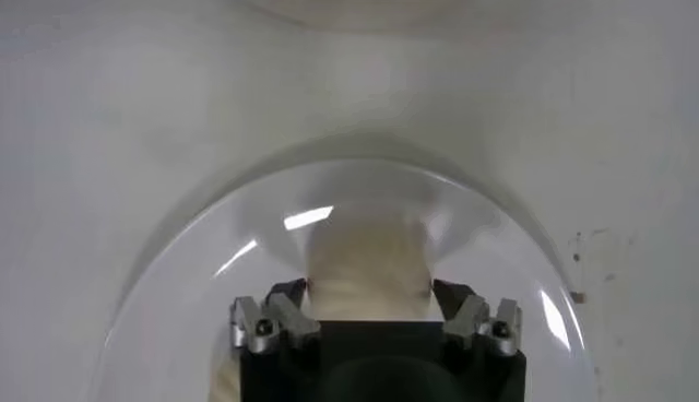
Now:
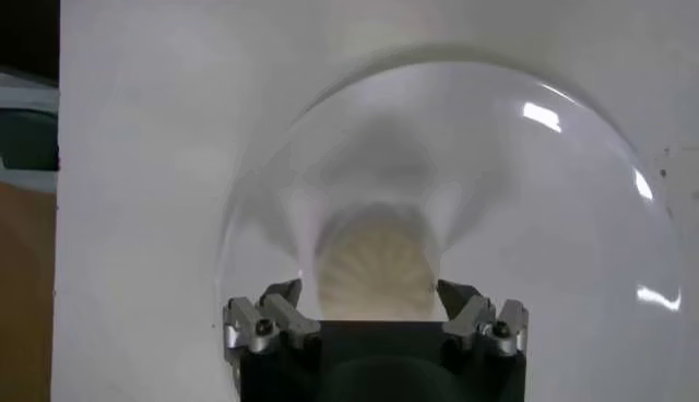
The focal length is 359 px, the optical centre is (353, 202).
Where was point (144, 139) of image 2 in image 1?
[23, 239]
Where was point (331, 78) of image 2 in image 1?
[229, 170]
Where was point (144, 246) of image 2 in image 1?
[17, 359]
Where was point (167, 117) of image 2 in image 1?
[50, 215]
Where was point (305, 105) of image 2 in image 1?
[201, 198]
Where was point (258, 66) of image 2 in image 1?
[151, 159]
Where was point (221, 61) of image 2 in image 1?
[111, 155]
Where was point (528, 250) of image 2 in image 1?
hidden
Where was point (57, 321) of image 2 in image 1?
out of view
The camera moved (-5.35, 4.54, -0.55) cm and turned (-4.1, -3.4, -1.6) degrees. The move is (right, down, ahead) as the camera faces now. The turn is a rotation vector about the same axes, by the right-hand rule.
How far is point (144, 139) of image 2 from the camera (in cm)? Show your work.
In image 1: (23, 239)
Lens distortion: small
Corrected for the turn = (23, 239) rotated by (4.1, 3.4, 1.6) degrees = (61, 204)
Parallax in x = 61 − 144 = -83 px
Pixels from centre = 61 − 353 = -292 px
Depth = (focal length × move right − pixels from centre × move ahead) / parallax = (359 × (-5.35) − (-292) × (-0.55)) / (-83) = (-1920.65 − 160.6) / (-83) = -2081.25 / (-83) = 25.1 cm
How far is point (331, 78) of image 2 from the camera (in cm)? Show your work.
In image 1: (229, 170)
Lens distortion: small
Corrected for the turn = (229, 170) rotated by (4.1, 3.4, 1.6) degrees = (253, 142)
Parallax in x = 253 − 331 = -78 px
Pixels from centre = 253 − 353 = -100 px
Depth = (focal length × move right − pixels from centre × move ahead) / parallax = (359 × (-5.35) − (-100) × (-0.55)) / (-78) = (-1920.65 − 55) / (-78) = -1975.65 / (-78) = 25.3 cm
